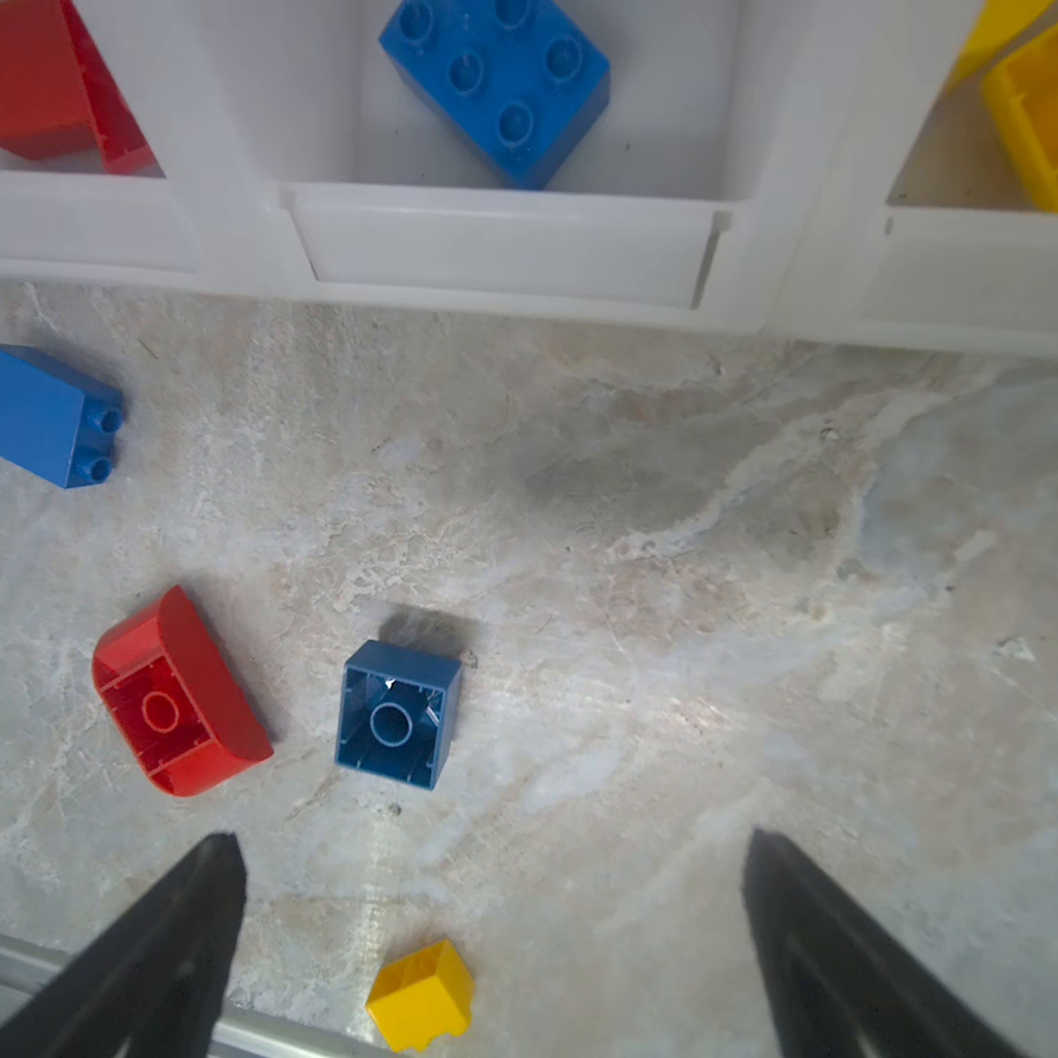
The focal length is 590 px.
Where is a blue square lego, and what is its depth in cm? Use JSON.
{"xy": [400, 685], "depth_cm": 18.7}
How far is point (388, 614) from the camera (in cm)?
19.5
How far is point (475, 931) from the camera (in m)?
0.209
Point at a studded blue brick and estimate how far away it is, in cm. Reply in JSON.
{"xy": [48, 416], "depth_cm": 18.8}
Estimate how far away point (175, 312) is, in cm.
19.1
